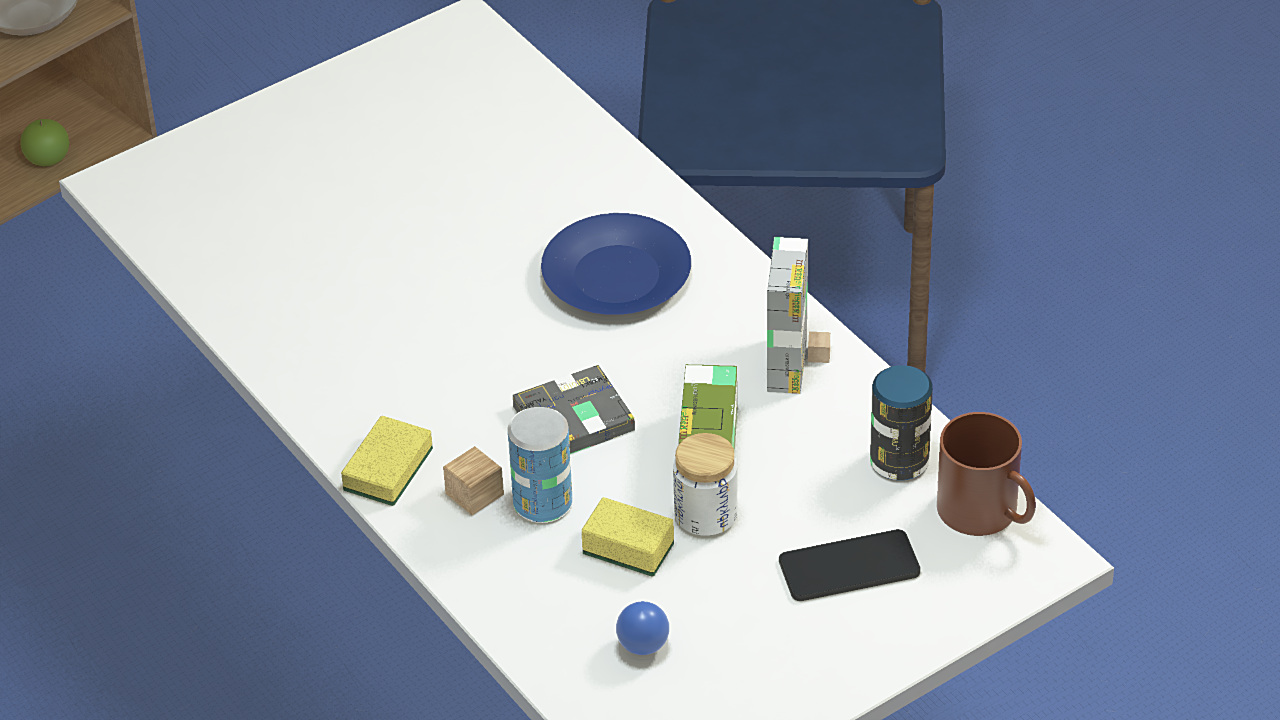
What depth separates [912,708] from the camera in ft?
15.107

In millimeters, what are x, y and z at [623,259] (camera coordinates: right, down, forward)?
(-20, -119, 3964)

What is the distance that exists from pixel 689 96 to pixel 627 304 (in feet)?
3.269

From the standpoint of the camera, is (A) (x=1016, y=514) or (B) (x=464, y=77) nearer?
(A) (x=1016, y=514)

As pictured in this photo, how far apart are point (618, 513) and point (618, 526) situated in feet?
0.063

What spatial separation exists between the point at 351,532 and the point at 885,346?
879 millimetres

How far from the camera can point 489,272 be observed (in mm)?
3960

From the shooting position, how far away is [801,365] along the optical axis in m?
3.779

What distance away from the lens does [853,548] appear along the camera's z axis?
361.6 centimetres

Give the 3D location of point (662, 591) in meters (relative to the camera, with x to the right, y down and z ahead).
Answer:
(0.024, 0.249, 3.590)

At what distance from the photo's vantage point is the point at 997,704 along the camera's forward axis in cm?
460.6

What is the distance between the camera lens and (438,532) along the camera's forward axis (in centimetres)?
366.1

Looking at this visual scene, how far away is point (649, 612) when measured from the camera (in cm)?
349.5

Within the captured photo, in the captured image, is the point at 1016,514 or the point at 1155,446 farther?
the point at 1155,446

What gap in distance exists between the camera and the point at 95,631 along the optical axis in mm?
4746

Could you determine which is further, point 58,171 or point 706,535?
point 58,171

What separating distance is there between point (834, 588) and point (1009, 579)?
190mm
